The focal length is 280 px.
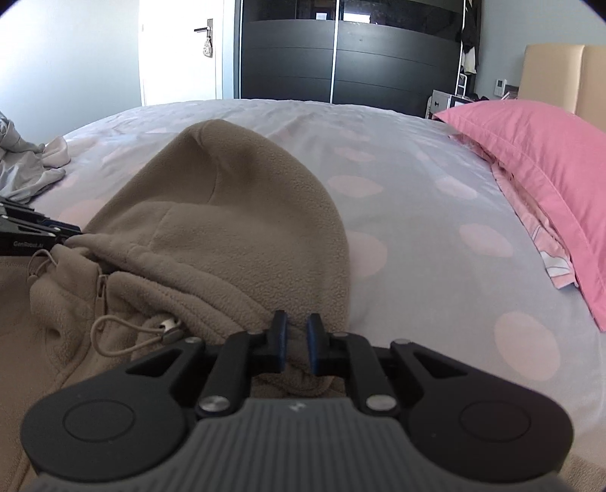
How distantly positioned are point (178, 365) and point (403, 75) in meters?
2.126

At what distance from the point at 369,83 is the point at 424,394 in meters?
2.102

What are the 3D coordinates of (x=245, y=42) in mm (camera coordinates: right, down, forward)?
(-420, -1602, 1678)

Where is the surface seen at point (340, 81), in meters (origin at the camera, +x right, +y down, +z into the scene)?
(0.282, -1.227, 1.736)

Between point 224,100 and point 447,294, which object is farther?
point 224,100

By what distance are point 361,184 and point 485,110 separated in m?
0.516

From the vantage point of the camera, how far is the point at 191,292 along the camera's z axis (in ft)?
0.461

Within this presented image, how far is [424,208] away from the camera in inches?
13.04

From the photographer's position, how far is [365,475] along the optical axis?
0.036 meters

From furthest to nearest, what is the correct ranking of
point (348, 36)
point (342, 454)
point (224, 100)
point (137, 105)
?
1. point (137, 105)
2. point (348, 36)
3. point (224, 100)
4. point (342, 454)

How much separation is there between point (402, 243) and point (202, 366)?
23.1 centimetres

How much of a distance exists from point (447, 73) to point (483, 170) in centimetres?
159.1

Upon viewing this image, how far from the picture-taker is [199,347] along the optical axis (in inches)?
3.27

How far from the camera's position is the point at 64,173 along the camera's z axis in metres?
0.394

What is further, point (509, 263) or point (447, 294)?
point (509, 263)

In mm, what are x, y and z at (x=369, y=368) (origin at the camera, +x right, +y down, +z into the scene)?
(19, 31, 72)

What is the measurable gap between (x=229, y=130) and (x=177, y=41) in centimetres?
231.9

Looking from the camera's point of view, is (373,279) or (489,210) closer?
(373,279)

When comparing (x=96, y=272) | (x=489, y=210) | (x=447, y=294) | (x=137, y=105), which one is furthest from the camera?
(x=137, y=105)

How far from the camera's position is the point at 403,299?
0.669ft

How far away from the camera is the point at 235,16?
150.1 cm

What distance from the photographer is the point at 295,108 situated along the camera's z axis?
0.900 m

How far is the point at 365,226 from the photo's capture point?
0.284 meters
